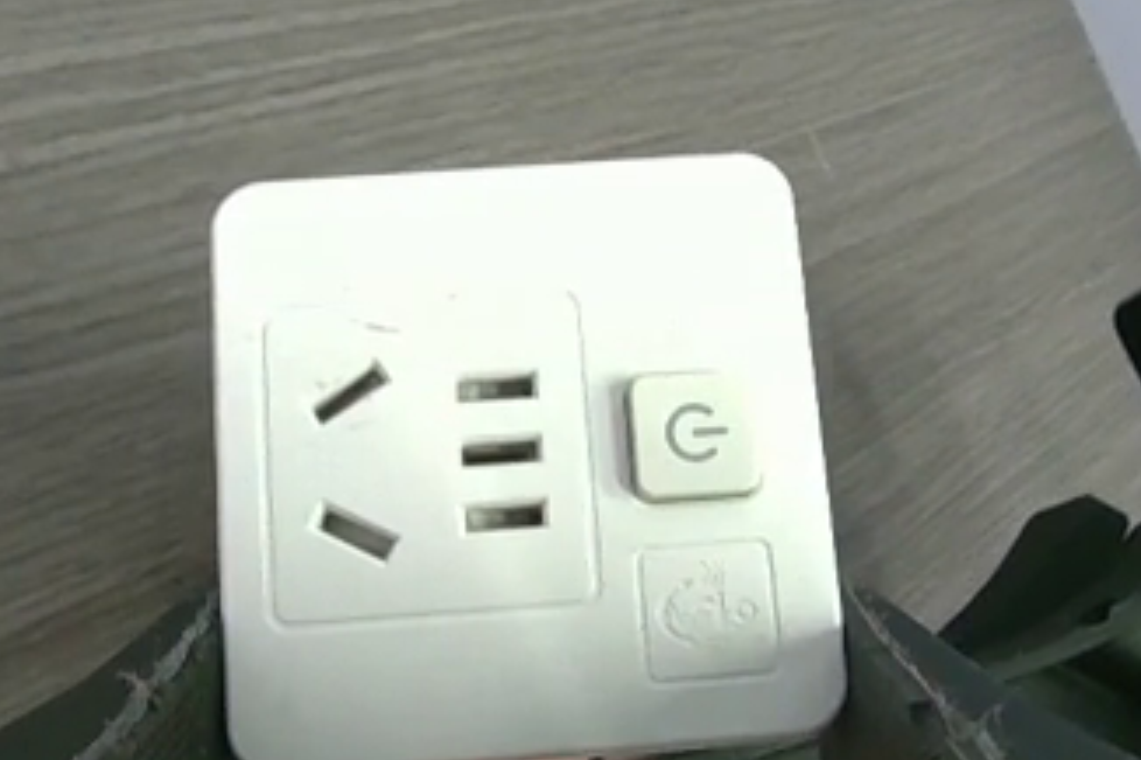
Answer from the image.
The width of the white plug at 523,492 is 59mm.
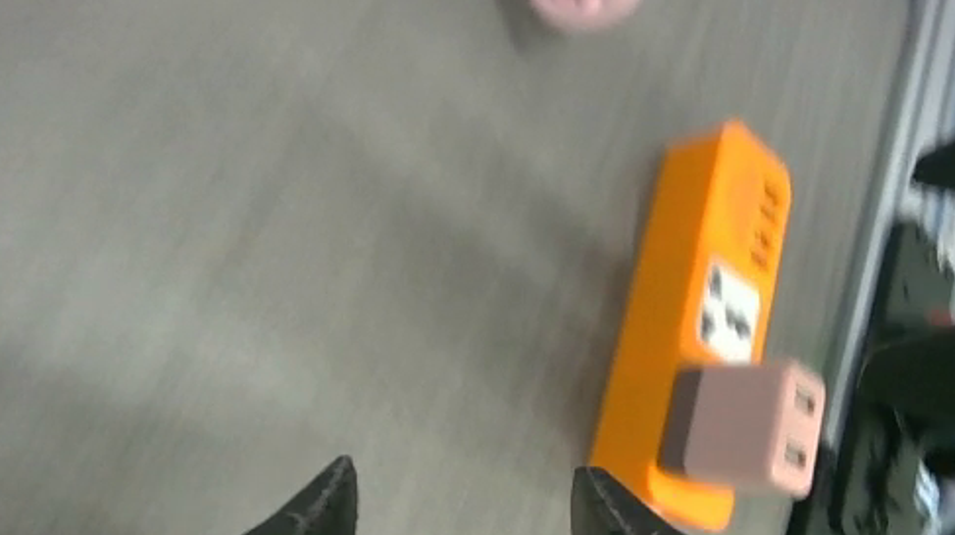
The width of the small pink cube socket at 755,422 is 40mm.
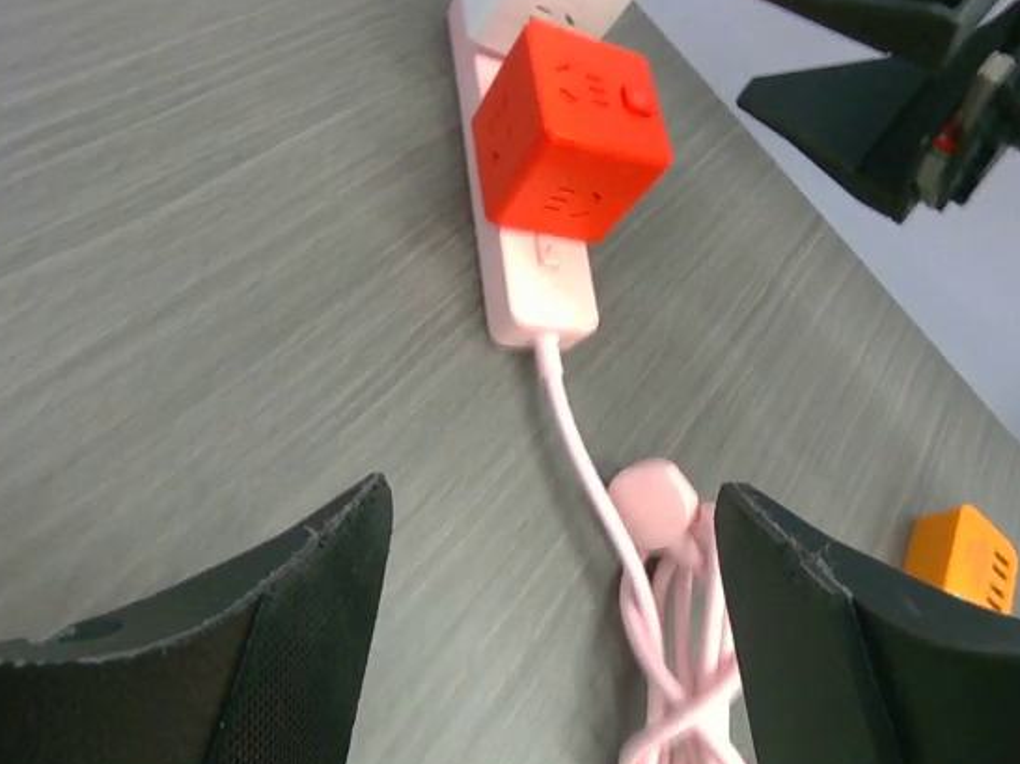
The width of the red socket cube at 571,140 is 81mm.
